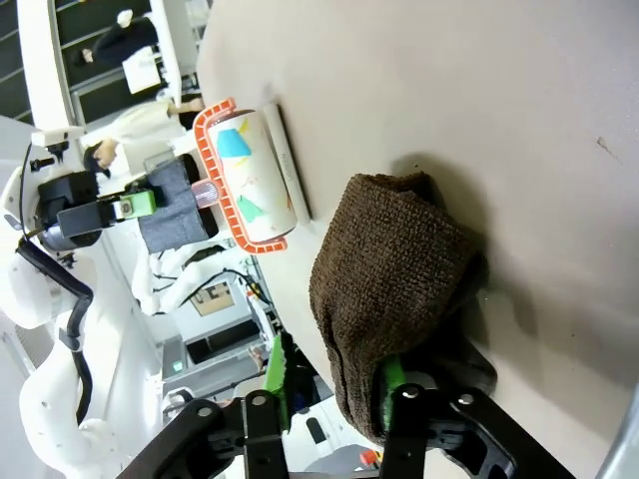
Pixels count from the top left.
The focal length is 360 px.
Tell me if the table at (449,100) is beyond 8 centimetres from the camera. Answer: yes
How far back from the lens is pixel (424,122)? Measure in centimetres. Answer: Pixel (424,122) sits about 14.0 centimetres away.
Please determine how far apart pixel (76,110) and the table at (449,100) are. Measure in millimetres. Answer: I get 5570 millimetres.
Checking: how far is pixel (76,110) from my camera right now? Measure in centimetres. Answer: Roughly 406.0 centimetres from the viewpoint.
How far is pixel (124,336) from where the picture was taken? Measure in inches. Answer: I'd say 164.1 inches.
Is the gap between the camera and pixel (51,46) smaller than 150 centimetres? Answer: no
